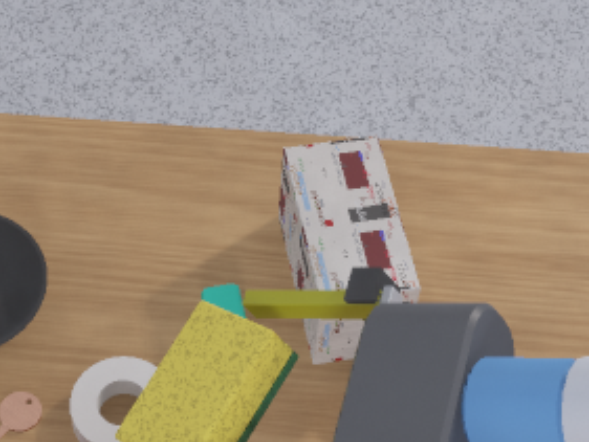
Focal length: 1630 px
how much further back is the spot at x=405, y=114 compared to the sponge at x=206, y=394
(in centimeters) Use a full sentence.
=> The distance from the camera to the spot at x=405, y=114 exceeds that to the sponge at x=206, y=394 by 135.6 cm.
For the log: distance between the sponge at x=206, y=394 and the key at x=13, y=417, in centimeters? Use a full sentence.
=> The real-world distance between the sponge at x=206, y=394 and the key at x=13, y=417 is approximately 21.4 cm.
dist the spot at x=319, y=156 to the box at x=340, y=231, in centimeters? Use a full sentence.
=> Going straight from the spot at x=319, y=156 to the box at x=340, y=231 covers 5.9 cm.
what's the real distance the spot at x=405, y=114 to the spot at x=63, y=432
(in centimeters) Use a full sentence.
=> A string stretched from the spot at x=405, y=114 to the spot at x=63, y=432 would measure 126.0 cm.
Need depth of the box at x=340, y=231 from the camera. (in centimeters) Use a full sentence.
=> The estimated depth of the box at x=340, y=231 from the camera is 102.6 cm.
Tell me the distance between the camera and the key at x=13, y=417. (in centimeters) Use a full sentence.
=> The depth of the key at x=13, y=417 is 103.1 cm.
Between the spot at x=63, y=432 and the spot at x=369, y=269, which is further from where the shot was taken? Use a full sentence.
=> Measured from the camera, the farther of the spot at x=369, y=269 and the spot at x=63, y=432 is the spot at x=63, y=432.
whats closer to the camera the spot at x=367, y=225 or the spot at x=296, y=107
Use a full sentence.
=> Of the spot at x=367, y=225 and the spot at x=296, y=107, nearest the camera position is the spot at x=367, y=225.
